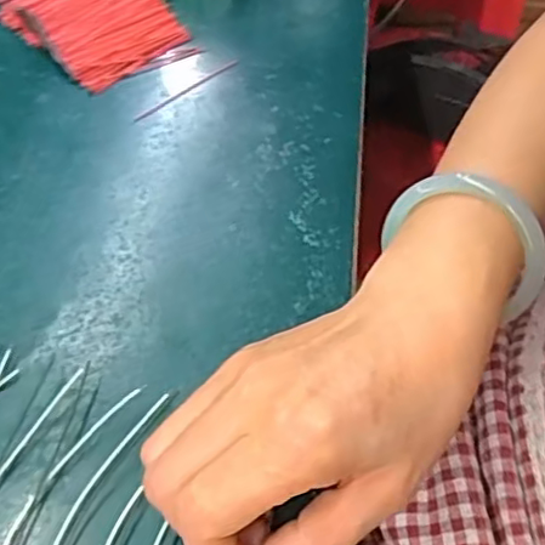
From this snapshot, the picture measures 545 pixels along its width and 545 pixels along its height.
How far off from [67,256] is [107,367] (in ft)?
0.232

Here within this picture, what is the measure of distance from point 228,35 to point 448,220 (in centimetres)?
25.1

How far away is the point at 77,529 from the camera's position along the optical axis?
0.265m

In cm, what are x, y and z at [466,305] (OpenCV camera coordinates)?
(6.9, 1.2, 25.9)

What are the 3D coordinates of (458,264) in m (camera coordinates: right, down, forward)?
(0.068, -0.003, 0.269)

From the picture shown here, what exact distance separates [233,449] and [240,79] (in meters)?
0.280

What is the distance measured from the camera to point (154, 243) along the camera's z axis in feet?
1.178

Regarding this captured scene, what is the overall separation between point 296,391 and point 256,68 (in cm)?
28.0

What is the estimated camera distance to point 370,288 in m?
0.274

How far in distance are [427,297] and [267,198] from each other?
146 mm

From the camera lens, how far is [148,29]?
0.463 meters

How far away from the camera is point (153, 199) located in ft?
1.243

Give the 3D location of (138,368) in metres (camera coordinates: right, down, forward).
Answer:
(-0.060, 0.042, 0.311)

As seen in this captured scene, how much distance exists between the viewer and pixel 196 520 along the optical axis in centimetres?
22.3

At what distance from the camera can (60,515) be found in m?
0.268

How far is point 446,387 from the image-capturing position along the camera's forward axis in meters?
0.243

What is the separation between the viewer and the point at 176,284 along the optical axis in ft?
1.126
